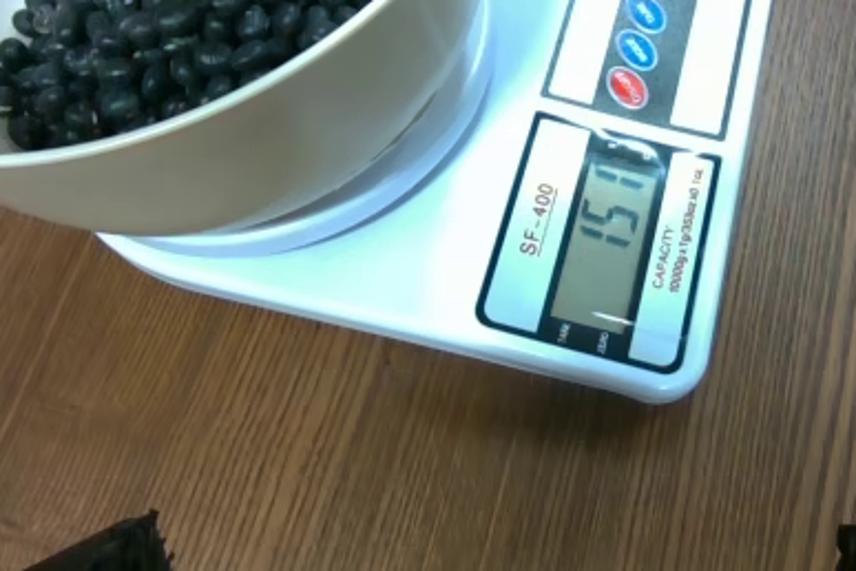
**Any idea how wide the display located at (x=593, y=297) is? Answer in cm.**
approx. 2.0 cm

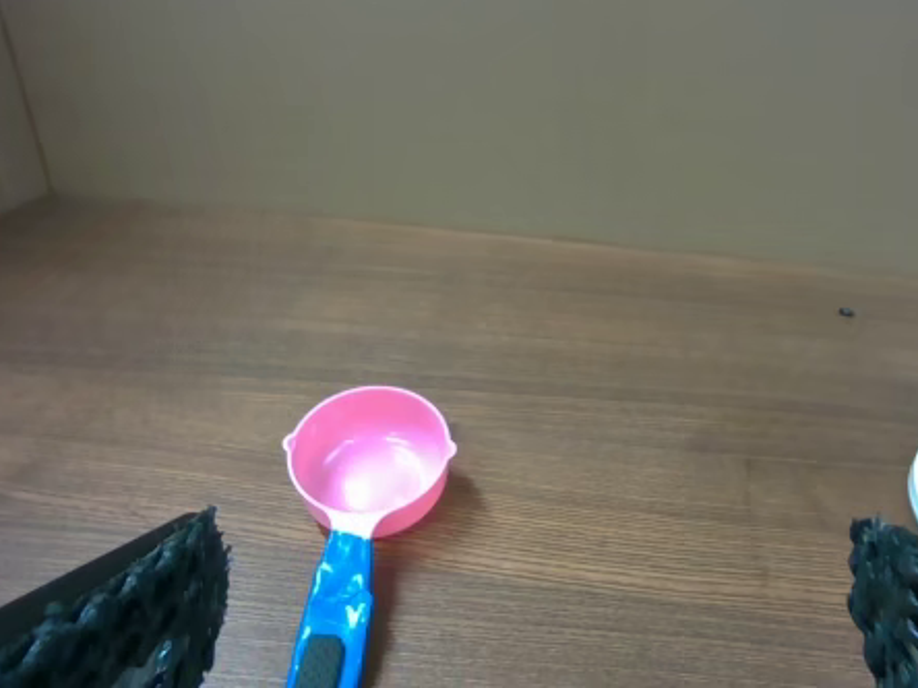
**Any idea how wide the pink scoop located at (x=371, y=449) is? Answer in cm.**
approx. 7.0 cm

